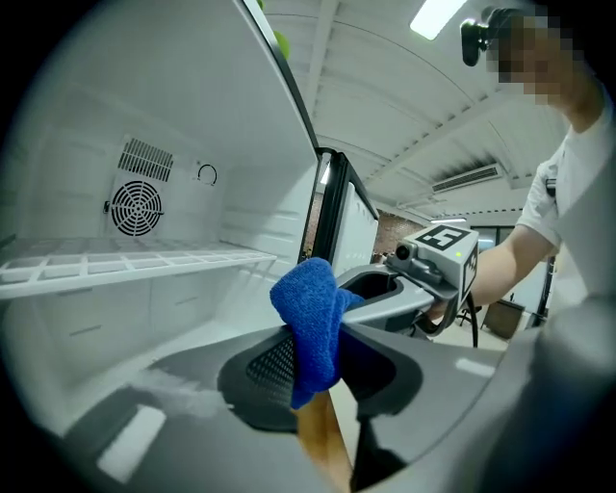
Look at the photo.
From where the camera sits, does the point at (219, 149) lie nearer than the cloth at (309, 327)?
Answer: no
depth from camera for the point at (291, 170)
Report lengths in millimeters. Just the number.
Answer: 256
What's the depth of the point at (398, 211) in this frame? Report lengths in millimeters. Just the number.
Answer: 3917
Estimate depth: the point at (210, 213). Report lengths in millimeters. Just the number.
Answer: 271
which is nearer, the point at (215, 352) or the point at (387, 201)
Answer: point at (215, 352)
